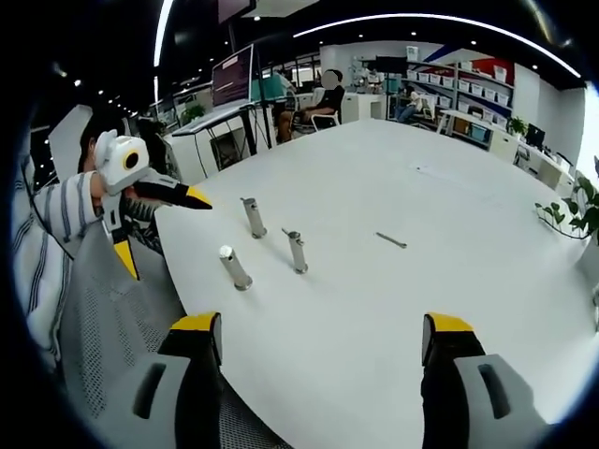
(1) Along the viewing direction, how far away is the spot at (477, 225) (centimeters)? Roughly is fine.
Solution: about 28 cm
(2) What's farther from the viewpoint: the spot at (478, 180) or the spot at (296, 247)?
Solution: the spot at (478, 180)
(3) The spot at (424, 276) further away than the spot at (301, 97)? Reply YES or NO.
Solution: NO
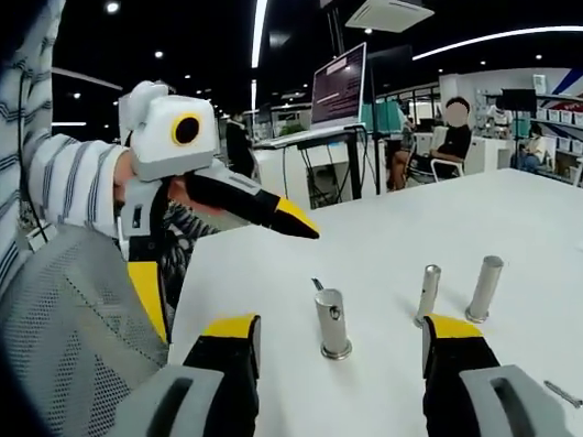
(4) Along the viewing direction, how far away is the spot at (387, 133) (centimeters)? Roughly is fine.
Solution: about 160 cm
(5) What's farther from the viewpoint: the spot at (205, 244) or the spot at (428, 313)?
Solution: the spot at (205, 244)
(6) The spot at (309, 368) further away than the spot at (442, 250)? Reply YES or NO.
Solution: NO
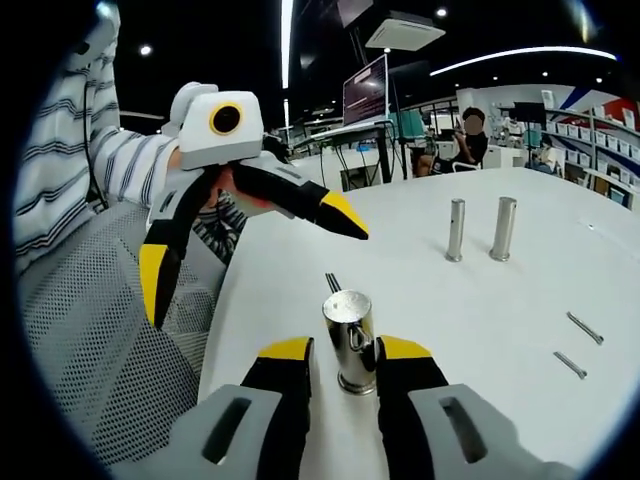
(7) Along the viewing direction, how far away is the spot at (315, 63) (centimeters)? Roughly is fine.
Solution: about 284 cm
(8) What's farther from the viewpoint: the spot at (405, 187) or the spot at (461, 317)?
Solution: the spot at (405, 187)
(9) The spot at (282, 283) further away than the spot at (437, 176)? Reply YES or NO.
Solution: NO
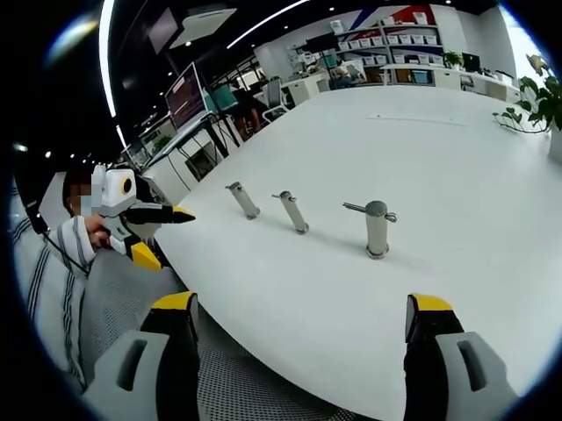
(10) Along the viewing direction, how far away is the spot at (356, 277) (centimeters)? Roughly is fine.
Solution: about 17 cm
(11) What's farther from the viewpoint: the spot at (266, 117) or the spot at (360, 131)?
Solution: the spot at (266, 117)
(12) The spot at (252, 103) further away than the spot at (213, 194)? Reply YES or NO.
Solution: YES
